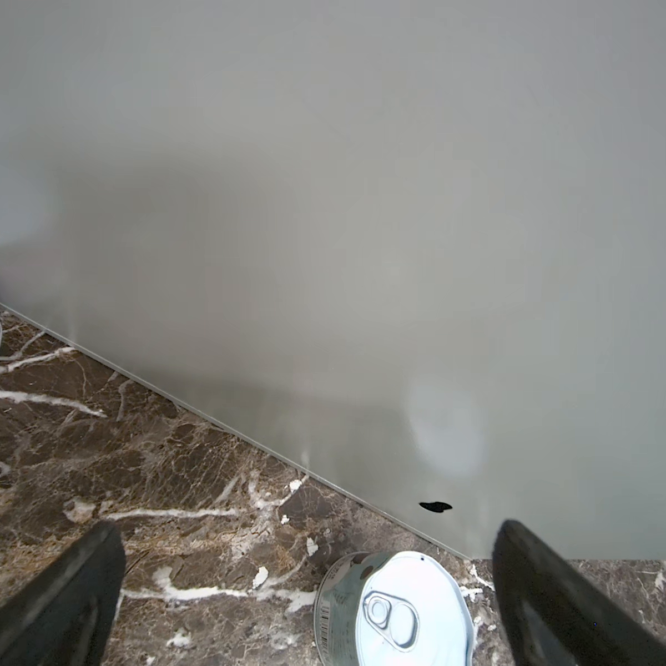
[request] Need to align with the floor can at column 401, row 611: what's my horizontal and vertical correction in centimetres? Return JSON. Positive means right and up.
[reply] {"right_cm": 5.4, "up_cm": -13.2}
[request] How far forward of the tool tip is the floor can at column 401, row 611, along the tool axis in centimetres? Return JSON.
[reply] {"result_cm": 5.7}
